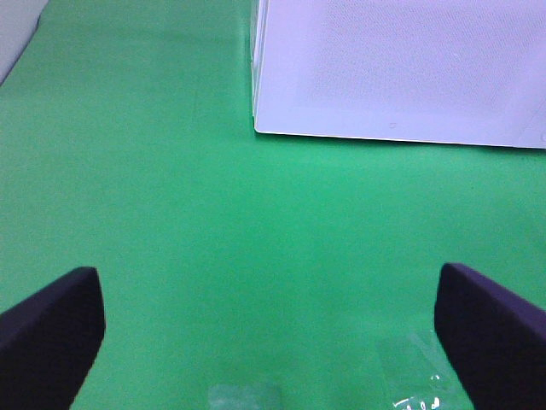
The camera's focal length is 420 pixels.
- nearer to lens (pixel [171, 27] / pixel [452, 254]): pixel [452, 254]
- estimated 3D distance, pixel [452, 254] to pixel [446, 395] (inches): 5.7
- pixel [446, 395] depth from viewpoint (inches): 13.4
- Euclidean distance pixel [472, 231] to pixel [478, 148] (inches): 5.8
- d(pixel [59, 50], pixel [384, 173]) (inches): 19.9
